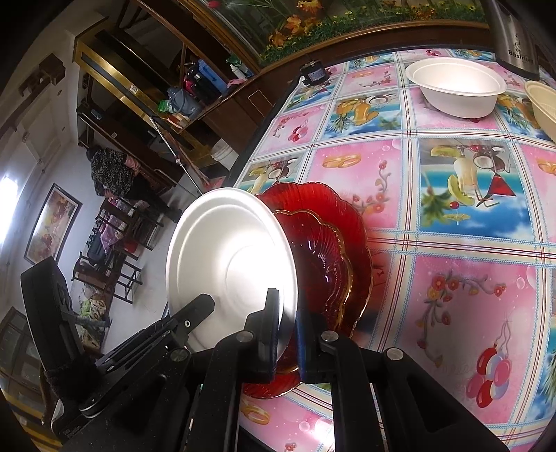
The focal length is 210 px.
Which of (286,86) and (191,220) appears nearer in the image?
(191,220)

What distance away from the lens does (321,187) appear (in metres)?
0.186

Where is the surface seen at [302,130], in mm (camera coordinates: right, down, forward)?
(34, -195, 347)

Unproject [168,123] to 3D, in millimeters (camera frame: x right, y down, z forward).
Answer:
(-1138, -1138, 1653)

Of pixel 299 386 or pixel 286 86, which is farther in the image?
pixel 286 86

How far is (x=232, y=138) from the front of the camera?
1.612 metres

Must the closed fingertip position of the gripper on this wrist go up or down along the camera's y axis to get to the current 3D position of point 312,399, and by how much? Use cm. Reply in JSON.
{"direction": "down", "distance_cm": 9.4}

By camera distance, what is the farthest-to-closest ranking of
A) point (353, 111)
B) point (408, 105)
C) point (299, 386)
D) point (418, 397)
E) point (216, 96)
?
1. point (216, 96)
2. point (353, 111)
3. point (408, 105)
4. point (299, 386)
5. point (418, 397)

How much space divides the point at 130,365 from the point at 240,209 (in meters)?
0.127

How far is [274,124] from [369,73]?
0.840 feet

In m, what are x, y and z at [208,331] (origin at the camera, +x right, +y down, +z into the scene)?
(-0.066, 0.080, 0.167)

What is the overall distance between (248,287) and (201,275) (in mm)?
46

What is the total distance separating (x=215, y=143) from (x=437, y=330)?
229.2cm

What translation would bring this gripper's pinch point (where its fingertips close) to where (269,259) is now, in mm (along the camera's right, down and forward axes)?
(-13, -20, 44)

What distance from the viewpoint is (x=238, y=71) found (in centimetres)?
113.4

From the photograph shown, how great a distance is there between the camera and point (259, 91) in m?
1.219

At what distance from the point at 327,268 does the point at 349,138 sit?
7.82 inches

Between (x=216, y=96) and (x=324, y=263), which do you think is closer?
(x=324, y=263)

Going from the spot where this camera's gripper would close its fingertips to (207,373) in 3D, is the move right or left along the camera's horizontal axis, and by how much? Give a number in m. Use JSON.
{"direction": "left", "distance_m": 0.026}

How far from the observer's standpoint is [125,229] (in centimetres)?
235.8

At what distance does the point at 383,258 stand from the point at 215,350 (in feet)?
0.505

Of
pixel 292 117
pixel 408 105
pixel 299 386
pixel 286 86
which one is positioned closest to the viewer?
pixel 299 386

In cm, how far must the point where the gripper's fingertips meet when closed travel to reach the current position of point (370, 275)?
5.6

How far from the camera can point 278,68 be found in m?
1.038

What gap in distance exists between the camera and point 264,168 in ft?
1.153

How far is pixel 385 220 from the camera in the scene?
7.33 inches

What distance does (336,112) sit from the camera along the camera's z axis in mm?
321
